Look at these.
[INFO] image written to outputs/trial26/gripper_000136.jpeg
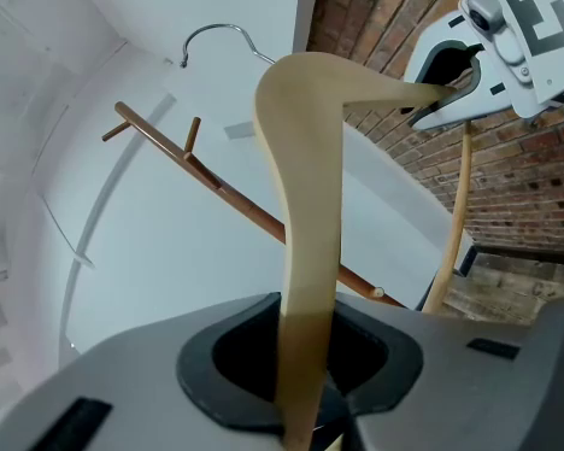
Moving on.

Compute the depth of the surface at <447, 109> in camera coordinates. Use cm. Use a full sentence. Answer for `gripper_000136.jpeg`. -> The surface at <447, 109> is at a depth of 10.2 centimetres.
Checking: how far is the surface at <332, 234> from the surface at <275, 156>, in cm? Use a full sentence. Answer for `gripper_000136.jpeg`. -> Measured point to point, the surface at <332, 234> and the surface at <275, 156> are 4.8 centimetres apart.
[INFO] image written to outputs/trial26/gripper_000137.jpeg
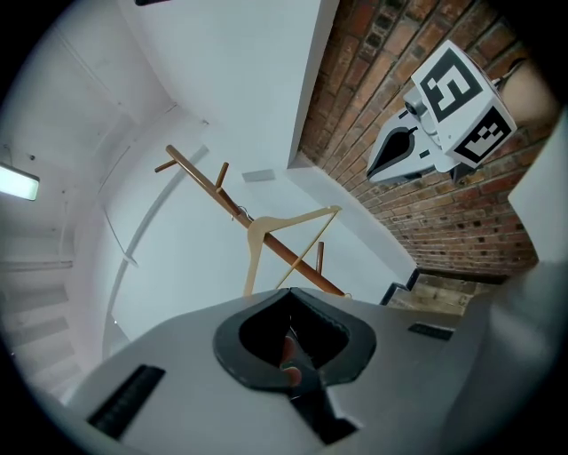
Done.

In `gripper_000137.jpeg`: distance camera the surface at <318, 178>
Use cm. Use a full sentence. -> The z-distance from the camera to the surface at <318, 178> is 85.6 centimetres.
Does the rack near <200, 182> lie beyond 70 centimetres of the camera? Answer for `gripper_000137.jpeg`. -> Nope.
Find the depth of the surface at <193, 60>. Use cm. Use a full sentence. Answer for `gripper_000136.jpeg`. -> Relative to the camera, the surface at <193, 60> sits at a depth of 71.3 centimetres.
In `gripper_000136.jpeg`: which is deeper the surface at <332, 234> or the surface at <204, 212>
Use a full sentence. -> For the surface at <332, 234> versus the surface at <204, 212>, the deeper object is the surface at <204, 212>.
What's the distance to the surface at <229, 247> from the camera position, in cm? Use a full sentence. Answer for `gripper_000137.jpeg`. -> In camera coordinates, the surface at <229, 247> has a depth of 89.9 centimetres.
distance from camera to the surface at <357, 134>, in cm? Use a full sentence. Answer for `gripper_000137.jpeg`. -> The range from the camera to the surface at <357, 134> is 46.5 centimetres.
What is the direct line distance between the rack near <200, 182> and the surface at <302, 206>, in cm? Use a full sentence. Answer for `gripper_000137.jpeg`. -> The straight-line distance between the rack near <200, 182> and the surface at <302, 206> is 71.6 centimetres.
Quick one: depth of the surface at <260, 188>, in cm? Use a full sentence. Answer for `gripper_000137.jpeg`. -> The distance between the lens and the surface at <260, 188> is 96.5 centimetres.
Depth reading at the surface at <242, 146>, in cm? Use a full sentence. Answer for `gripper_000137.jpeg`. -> The surface at <242, 146> is at a depth of 85.8 centimetres.
